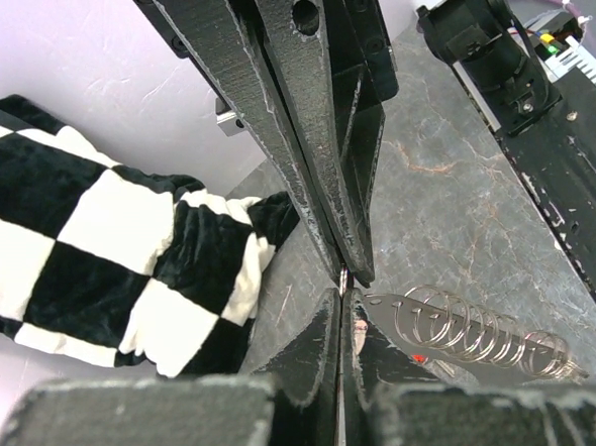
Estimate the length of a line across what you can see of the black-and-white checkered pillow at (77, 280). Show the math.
True span ≈ 31.8 cm
Opposite edges: (57, 353), (111, 160)
Span in pixels = sqrt((111 - 57)^2 + (353 - 160)^2) = 200 px
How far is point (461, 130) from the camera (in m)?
0.577
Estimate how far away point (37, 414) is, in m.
0.032
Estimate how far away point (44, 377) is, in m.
0.696
